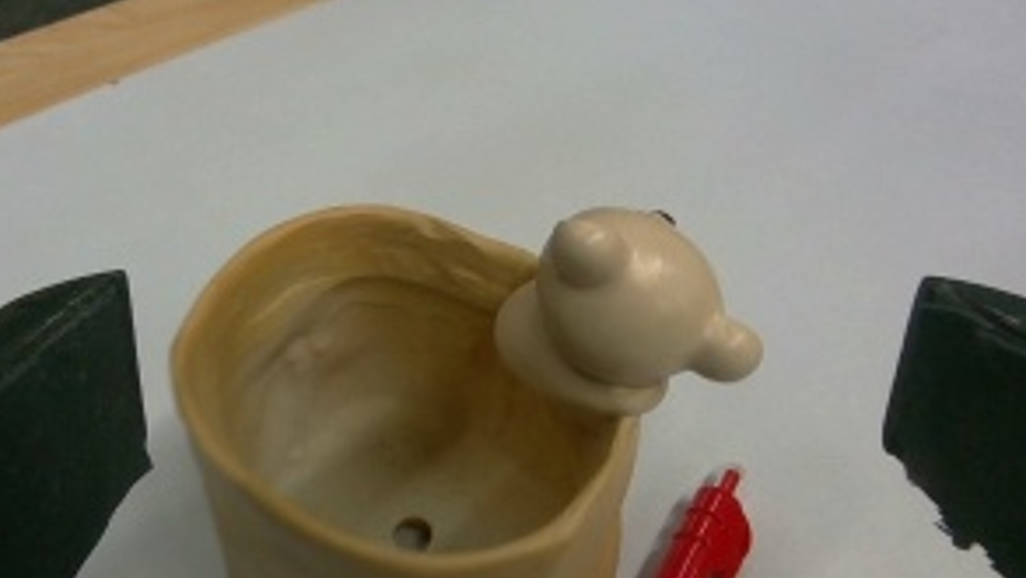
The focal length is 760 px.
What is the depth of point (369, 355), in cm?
17.0
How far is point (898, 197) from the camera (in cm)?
28.0
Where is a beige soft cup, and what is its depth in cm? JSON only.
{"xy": [418, 488], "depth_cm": 18.0}
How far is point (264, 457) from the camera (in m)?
0.165
